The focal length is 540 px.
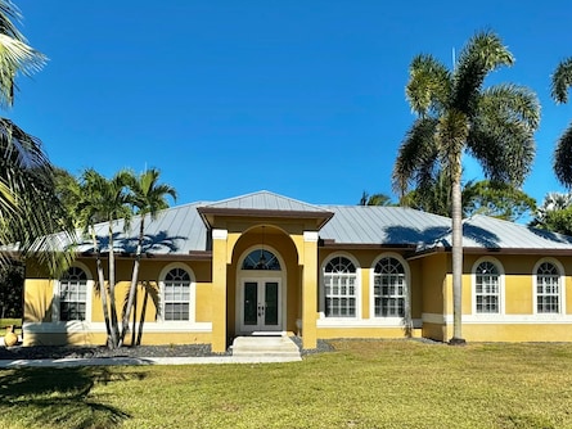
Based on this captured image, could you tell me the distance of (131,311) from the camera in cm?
1688

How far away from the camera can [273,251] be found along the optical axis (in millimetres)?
19239

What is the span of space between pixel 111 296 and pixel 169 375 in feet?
18.0

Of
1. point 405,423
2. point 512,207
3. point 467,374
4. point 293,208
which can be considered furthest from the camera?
point 512,207

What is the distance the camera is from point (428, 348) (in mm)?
15622

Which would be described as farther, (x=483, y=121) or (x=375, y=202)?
(x=375, y=202)

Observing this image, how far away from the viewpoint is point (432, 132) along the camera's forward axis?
58.1 ft

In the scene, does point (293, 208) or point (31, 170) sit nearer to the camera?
point (31, 170)

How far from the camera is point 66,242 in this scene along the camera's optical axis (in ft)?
52.6

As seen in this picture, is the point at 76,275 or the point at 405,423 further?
the point at 76,275

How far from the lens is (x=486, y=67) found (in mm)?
16064

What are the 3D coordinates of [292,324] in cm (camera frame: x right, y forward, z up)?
(24, 1908, -385)

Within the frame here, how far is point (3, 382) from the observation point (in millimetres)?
10949

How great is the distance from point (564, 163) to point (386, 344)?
947 centimetres

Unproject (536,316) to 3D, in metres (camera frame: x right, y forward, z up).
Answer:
(8.44, 18.09, -3.44)

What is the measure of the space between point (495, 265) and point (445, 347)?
4003 mm

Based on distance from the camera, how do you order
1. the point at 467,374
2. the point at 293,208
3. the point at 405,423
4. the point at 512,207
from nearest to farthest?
the point at 405,423 → the point at 467,374 → the point at 293,208 → the point at 512,207

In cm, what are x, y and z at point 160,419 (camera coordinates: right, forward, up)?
(-177, 777, -289)

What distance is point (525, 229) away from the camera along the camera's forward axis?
2030cm

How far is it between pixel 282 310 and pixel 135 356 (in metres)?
6.01

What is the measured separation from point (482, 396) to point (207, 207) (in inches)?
335

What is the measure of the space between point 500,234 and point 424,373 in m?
9.53

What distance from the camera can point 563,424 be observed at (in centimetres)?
733
